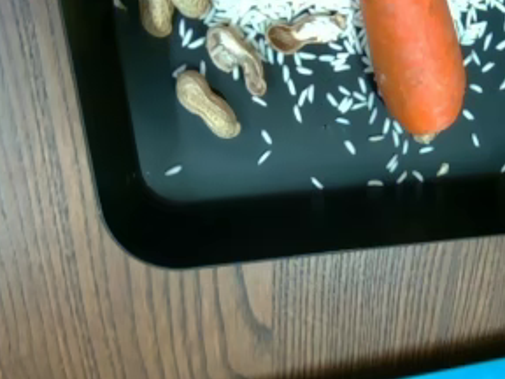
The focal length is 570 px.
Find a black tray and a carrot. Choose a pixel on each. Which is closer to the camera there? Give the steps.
Black tray: at (253, 218), depth ≈ 22.7 cm
Carrot: at (409, 23), depth ≈ 18.6 cm
Compare the depths: 18.6 < 22.7
Closer to the camera: carrot
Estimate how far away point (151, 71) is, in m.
0.202
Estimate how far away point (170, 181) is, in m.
0.222
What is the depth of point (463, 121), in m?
0.234
